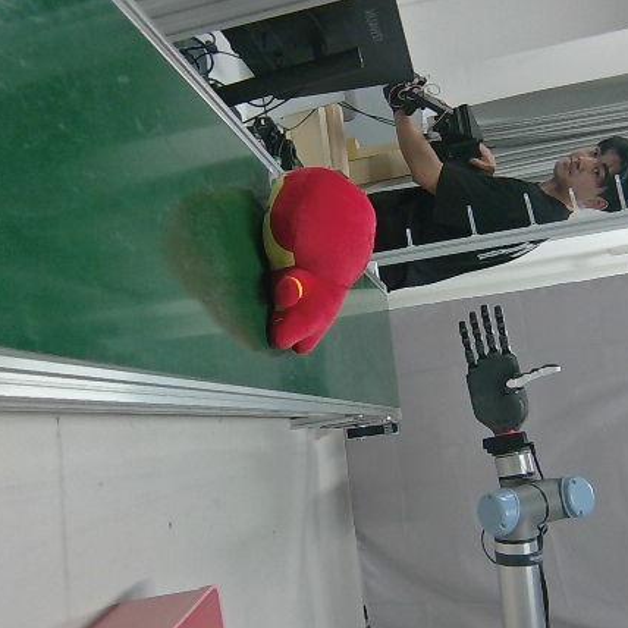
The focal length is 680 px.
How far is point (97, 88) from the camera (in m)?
0.408
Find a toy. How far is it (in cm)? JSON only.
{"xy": [319, 229], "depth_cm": 67.6}
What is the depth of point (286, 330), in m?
0.678
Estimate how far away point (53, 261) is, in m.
0.339
